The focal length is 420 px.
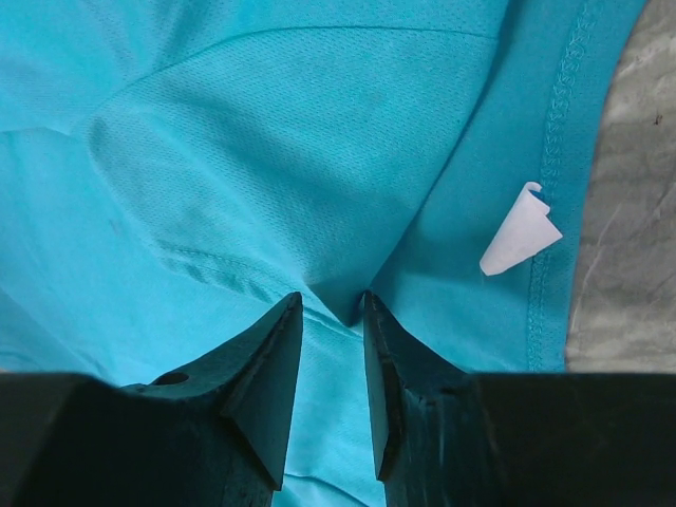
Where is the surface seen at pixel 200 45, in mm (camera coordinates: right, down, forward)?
(-49, -70, 140)

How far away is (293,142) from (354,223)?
35 millimetres

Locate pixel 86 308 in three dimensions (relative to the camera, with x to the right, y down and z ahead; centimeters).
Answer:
(-18.1, 4.0, 28.6)

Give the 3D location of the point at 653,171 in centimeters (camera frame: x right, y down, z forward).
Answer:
(8.5, -2.2, 11.4)

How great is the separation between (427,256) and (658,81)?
3.29 inches

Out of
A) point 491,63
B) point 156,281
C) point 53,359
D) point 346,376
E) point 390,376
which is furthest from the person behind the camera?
point 53,359

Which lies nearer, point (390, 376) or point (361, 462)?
point (390, 376)

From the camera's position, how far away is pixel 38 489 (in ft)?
0.10

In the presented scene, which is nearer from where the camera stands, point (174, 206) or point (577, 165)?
point (577, 165)

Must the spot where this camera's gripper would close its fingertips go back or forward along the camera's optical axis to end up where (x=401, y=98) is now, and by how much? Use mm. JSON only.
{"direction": "back", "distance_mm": 24}

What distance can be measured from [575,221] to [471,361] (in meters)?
0.07

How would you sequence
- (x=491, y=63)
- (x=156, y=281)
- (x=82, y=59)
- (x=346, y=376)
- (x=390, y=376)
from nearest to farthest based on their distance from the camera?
(x=390, y=376), (x=491, y=63), (x=82, y=59), (x=346, y=376), (x=156, y=281)

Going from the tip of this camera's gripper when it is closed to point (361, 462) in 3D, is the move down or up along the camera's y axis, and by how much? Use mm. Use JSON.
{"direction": "down", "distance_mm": 103}

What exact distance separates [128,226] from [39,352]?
23.6 centimetres

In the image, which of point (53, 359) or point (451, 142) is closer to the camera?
point (451, 142)

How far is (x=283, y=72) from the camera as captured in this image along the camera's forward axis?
0.13 m

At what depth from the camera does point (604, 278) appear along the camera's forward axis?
0.13 meters

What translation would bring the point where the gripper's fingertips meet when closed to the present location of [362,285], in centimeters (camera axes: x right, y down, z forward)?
(1.2, -0.5, 0.9)

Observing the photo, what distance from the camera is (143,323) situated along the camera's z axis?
10.44 inches

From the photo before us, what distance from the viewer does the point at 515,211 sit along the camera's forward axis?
0.433 feet

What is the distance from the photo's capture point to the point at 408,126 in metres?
0.13

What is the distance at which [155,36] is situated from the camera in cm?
14.0

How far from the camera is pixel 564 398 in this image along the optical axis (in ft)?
0.11

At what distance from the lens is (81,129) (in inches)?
6.93

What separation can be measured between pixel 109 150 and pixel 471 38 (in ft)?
0.47

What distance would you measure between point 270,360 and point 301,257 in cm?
5.9

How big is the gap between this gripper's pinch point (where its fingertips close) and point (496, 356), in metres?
0.07
